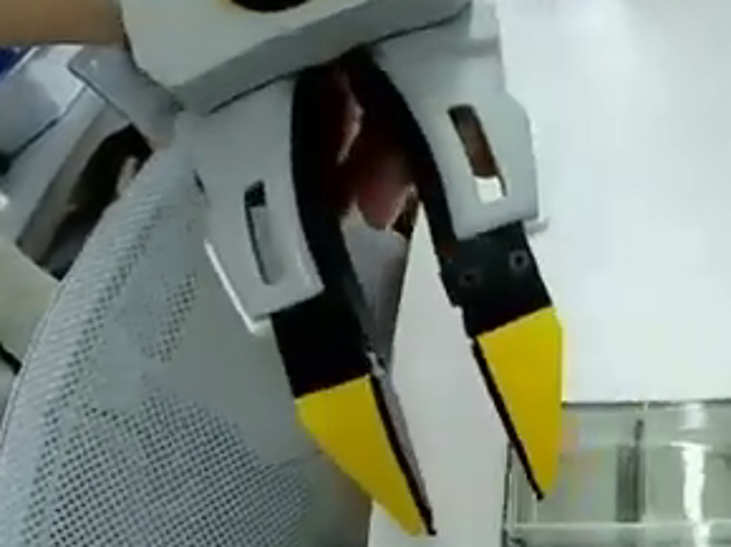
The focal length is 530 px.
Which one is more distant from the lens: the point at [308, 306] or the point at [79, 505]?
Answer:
The point at [79, 505]
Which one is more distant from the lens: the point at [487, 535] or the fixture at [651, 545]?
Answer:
The point at [487, 535]
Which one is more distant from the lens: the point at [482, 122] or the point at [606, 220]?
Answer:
The point at [606, 220]
